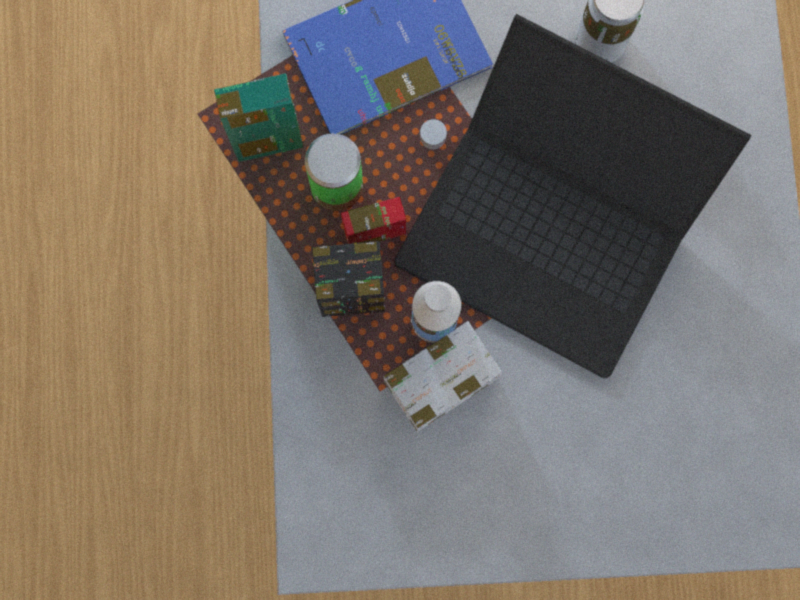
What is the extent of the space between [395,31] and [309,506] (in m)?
0.615

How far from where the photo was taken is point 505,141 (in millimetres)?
1596

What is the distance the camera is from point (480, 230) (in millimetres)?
1582

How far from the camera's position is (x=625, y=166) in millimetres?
1539

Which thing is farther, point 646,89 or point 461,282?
point 461,282

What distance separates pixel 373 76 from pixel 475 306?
1.069ft

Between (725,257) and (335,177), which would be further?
(725,257)

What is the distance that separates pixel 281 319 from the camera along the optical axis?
61.96 inches

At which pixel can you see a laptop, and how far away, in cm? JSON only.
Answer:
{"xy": [568, 196], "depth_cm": 159.0}

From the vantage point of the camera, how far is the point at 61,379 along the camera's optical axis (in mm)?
2434

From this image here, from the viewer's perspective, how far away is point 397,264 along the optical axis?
157.4 centimetres

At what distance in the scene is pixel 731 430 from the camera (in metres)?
1.551

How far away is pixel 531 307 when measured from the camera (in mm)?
1564

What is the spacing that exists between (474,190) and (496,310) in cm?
15.6

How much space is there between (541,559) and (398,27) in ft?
2.286

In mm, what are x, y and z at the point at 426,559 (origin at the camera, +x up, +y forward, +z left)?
(-314, 1522, -32)

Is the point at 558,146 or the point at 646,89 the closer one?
the point at 646,89

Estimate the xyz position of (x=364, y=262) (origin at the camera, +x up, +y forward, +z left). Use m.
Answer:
(0.044, 1.462, 0.041)
